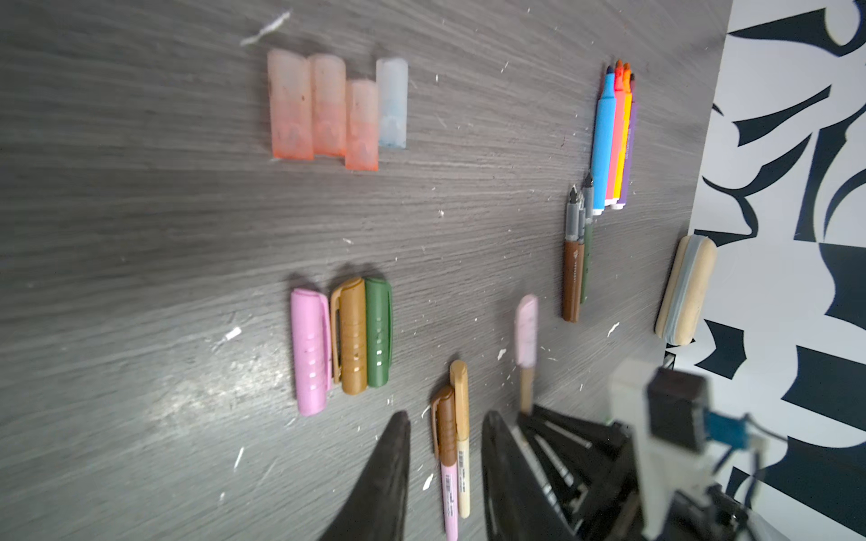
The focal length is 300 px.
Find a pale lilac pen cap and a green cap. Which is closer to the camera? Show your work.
Pale lilac pen cap: at (527, 309), depth ~ 26.4 cm
Green cap: at (380, 336), depth ~ 16.3 cm
Comparison: 16.3 < 26.4
Closer: green cap
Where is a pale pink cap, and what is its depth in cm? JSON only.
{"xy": [329, 66], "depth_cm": 12.4}
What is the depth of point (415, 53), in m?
0.160
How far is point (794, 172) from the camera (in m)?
0.495
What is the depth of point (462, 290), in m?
0.213
